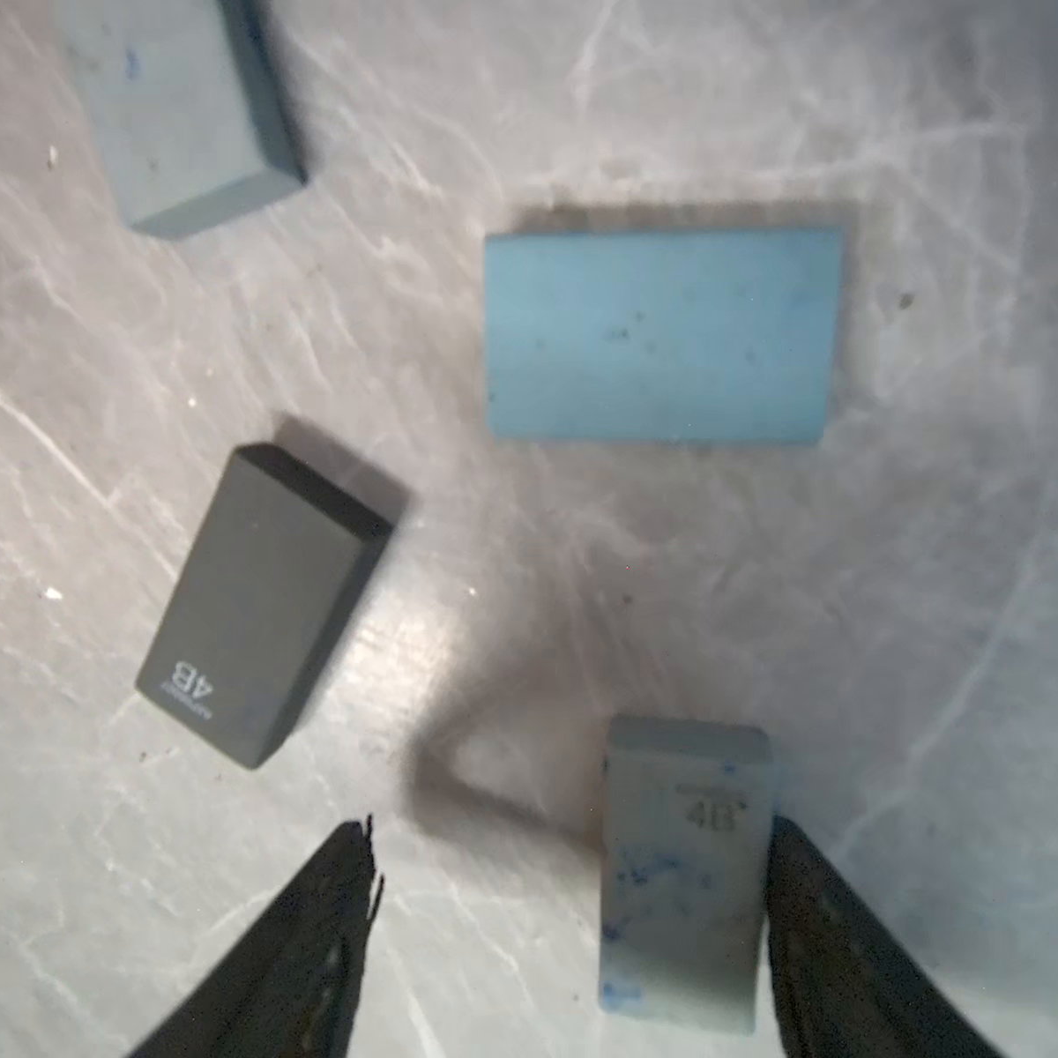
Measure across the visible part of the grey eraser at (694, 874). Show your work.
Physical size: about 2.4 cm
Edge pixels: (602, 865), (764, 881)
Size in pixels = sqrt((764 - 602)^2 + (881 - 865)^2) = 163 px
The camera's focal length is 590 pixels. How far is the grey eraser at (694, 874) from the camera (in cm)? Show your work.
Distance from the camera = focal length * physical size / size in pixels = 590 * 2.4 / 163 = 8.7 cm
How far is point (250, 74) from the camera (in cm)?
8.0
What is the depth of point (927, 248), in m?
0.078
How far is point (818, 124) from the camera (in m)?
0.077
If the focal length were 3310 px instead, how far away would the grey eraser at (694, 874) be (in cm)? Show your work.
Distance from the camera = focal length * physical size / size in pixels = 3310 * 2.4 / 163 = 48.7 cm
